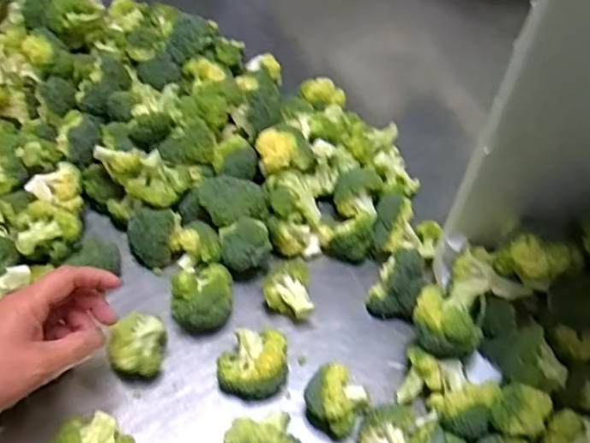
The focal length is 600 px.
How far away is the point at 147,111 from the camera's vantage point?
1.945 feet

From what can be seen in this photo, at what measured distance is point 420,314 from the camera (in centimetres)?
48.3

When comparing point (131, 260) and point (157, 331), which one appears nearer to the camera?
point (157, 331)

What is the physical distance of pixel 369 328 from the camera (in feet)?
1.802

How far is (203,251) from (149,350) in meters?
0.106

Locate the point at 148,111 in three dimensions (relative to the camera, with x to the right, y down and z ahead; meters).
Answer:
(-0.143, -0.108, 0.591)

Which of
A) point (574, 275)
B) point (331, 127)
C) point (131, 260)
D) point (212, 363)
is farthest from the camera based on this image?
point (331, 127)

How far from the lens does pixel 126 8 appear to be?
78.1cm

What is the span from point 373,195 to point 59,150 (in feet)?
1.028

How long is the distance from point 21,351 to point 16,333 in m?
0.012

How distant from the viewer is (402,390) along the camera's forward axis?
497 mm

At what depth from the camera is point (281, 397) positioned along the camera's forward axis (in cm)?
50.2

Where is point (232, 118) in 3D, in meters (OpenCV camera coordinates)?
(-0.066, -0.109, 0.638)

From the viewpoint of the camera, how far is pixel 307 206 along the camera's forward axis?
1.885 ft

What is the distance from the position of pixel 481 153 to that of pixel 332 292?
0.201 m

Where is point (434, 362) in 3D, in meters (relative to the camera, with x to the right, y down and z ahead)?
(0.113, 0.114, 0.488)

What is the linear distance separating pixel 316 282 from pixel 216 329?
106mm

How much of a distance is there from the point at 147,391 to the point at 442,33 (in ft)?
2.418

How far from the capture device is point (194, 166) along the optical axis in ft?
1.947

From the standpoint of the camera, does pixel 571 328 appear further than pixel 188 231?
No

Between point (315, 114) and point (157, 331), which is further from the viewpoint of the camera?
point (315, 114)

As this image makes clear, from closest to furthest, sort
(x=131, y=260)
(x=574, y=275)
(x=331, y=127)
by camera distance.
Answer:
1. (x=574, y=275)
2. (x=131, y=260)
3. (x=331, y=127)

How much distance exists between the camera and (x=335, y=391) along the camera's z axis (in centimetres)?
46.5
